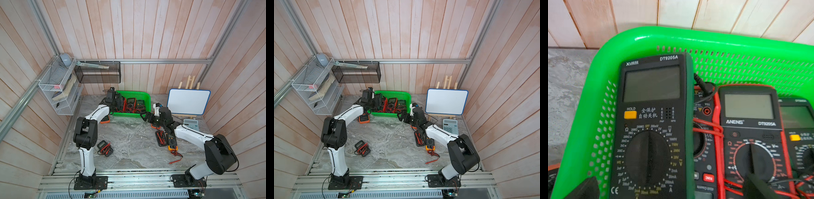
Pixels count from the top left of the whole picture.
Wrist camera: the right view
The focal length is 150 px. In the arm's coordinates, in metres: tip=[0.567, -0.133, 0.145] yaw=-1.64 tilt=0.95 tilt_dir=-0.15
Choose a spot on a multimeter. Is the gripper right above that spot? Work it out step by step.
Multimeter: at (652, 130)
Where the gripper would land: (665, 181)
Offset right in the picture ≈ -0.013 m
Offset up in the picture ≈ 0.039 m
Picture right, in the arm's axes = (cos(yaw), sin(yaw)) = (cos(-1.64), sin(-1.64)) = (-0.069, -0.998)
Picture up, in the arm's axes = (-sin(yaw), cos(yaw)) = (0.998, -0.069)
Move = offset right × picture right + offset up × picture up = -0.013 × (-0.069, -0.998) + 0.039 × (0.998, -0.069) = (0.040, 0.010) m
Goal = tip + move = (0.567, -0.133) + (0.040, 0.010) = (0.607, -0.123) m
Distance to move = √(0.040² + 0.010²) = 0.041 m
Lined up (within 0.02 m)? 0.041 ≥ 0.02, so no
